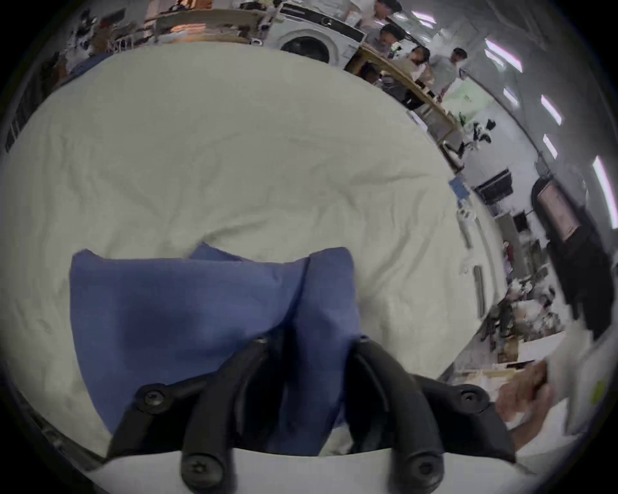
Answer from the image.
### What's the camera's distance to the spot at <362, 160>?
274 mm

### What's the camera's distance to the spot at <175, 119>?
155 mm

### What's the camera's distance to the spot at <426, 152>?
512 mm

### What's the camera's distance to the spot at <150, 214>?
119 mm

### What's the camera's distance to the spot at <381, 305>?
198 mm

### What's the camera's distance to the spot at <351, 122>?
318 mm

